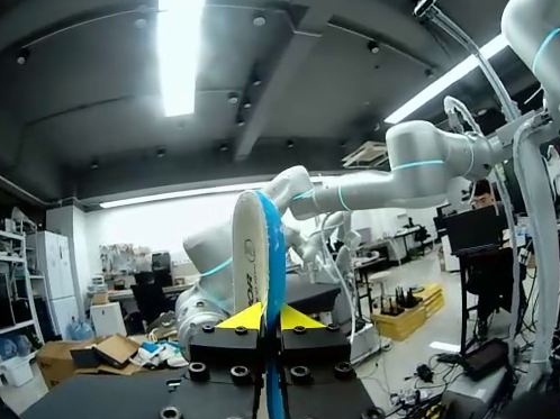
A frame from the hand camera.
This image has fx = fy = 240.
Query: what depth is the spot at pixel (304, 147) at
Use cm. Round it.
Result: 529 cm.
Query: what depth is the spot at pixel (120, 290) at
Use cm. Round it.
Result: 373 cm.
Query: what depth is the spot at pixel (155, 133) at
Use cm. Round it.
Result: 353 cm.
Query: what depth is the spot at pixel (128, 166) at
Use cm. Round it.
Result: 402 cm.
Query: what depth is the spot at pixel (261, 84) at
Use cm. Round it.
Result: 275 cm.
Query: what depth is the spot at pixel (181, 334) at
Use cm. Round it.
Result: 30 cm.
